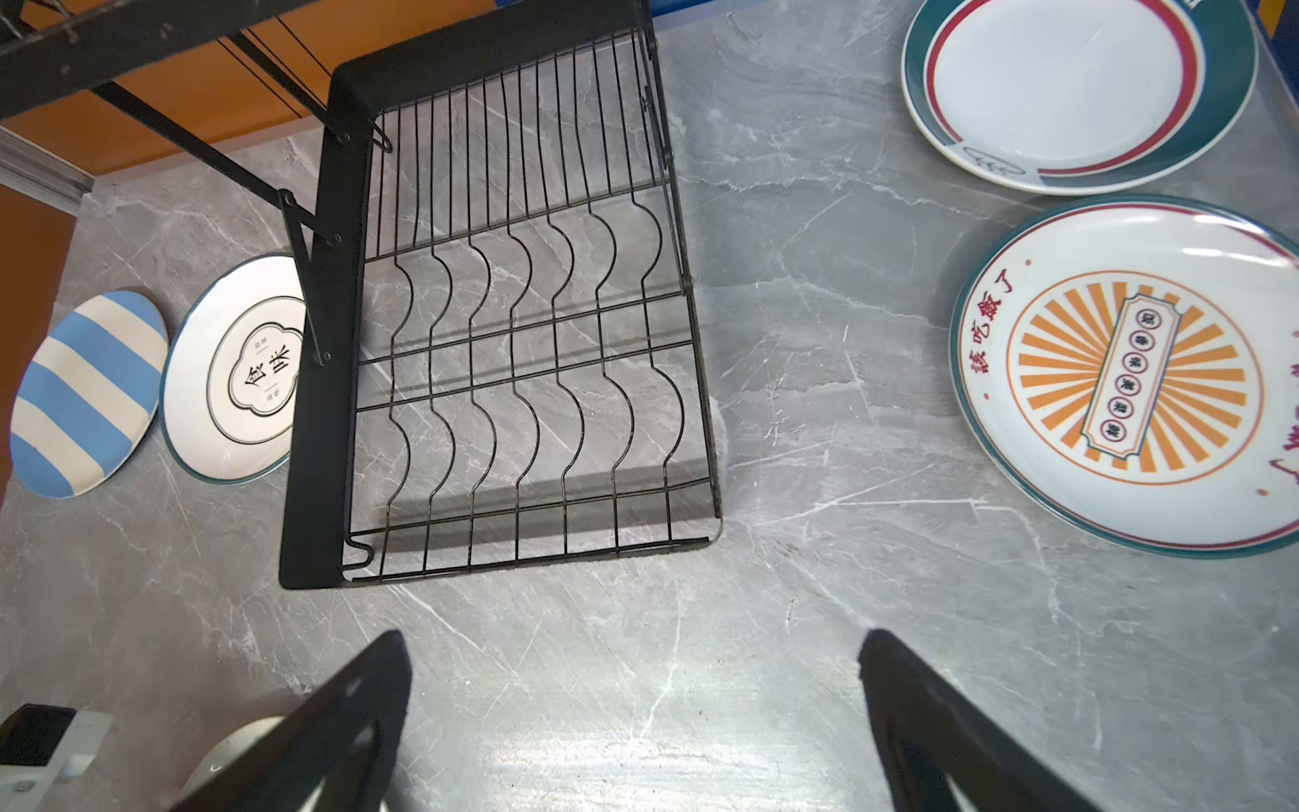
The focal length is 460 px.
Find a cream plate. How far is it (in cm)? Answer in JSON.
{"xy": [237, 350], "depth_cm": 44.1}
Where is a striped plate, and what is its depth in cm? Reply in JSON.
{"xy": [115, 373], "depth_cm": 47.1}
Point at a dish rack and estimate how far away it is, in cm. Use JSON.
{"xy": [503, 427], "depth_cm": 36.3}
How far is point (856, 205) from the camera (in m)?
0.34
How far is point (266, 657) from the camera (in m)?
0.37
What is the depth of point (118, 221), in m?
0.54
